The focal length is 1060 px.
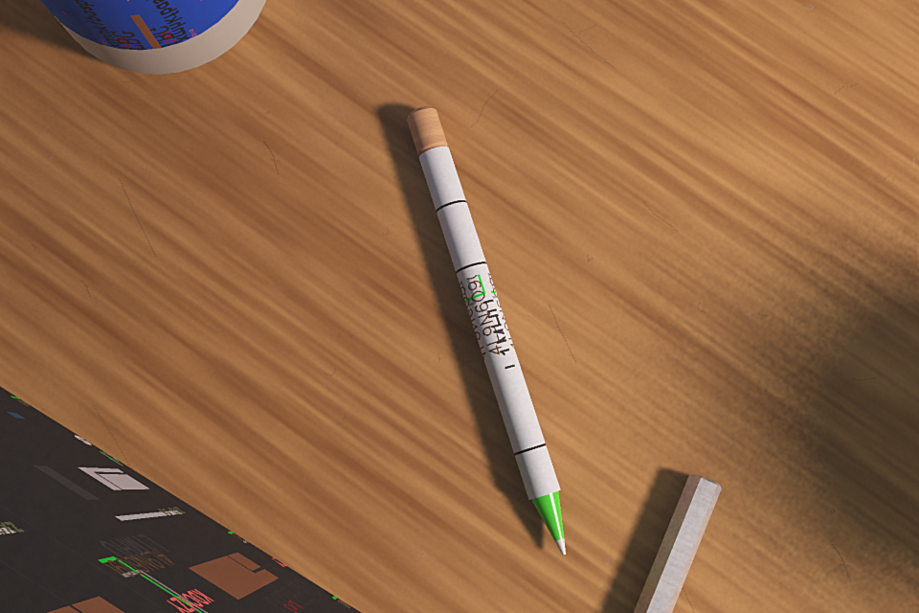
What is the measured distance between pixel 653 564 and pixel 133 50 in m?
0.168

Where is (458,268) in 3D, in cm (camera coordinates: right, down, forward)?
(0.0, -0.9, 24.7)

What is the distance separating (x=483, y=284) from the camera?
24.5cm

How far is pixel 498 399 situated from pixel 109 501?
0.290 ft

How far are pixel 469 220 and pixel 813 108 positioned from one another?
9.0 cm

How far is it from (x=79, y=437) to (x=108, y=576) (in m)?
0.105

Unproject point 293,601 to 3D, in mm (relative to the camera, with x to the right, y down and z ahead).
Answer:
(-32, 57, 206)

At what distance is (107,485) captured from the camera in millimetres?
210

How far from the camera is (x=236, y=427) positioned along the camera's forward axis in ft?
0.811

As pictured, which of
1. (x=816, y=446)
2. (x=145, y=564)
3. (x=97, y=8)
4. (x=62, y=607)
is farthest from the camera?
(x=816, y=446)

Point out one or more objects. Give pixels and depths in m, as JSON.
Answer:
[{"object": "pen", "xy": [487, 319], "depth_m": 0.244}]

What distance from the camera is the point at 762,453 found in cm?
24.6

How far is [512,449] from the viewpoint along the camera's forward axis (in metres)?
0.246

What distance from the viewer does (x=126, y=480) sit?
0.227m

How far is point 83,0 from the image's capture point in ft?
0.727

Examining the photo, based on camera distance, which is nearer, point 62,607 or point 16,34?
point 62,607

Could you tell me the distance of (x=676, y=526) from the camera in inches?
9.38

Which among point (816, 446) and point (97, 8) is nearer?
point (97, 8)
